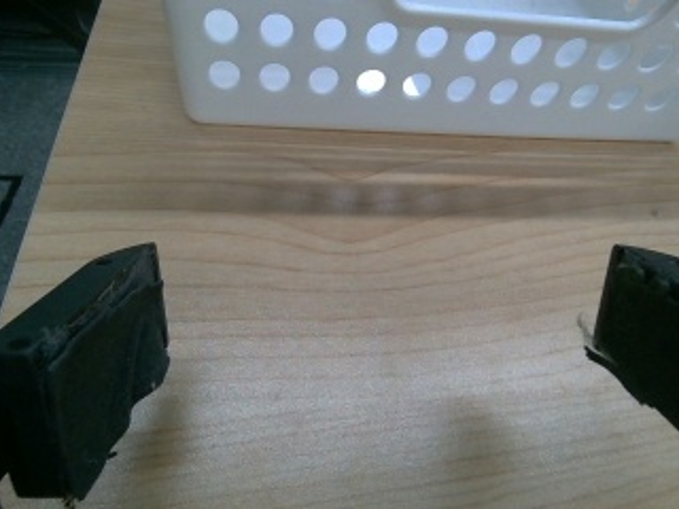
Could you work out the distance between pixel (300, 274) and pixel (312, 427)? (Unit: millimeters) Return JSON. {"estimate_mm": 41}
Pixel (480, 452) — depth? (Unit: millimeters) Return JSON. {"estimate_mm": 107}
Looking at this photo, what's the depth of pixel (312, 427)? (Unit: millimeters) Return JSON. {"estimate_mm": 105}
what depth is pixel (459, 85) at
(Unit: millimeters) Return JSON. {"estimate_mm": 151}
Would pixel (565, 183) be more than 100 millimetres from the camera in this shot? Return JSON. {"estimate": true}
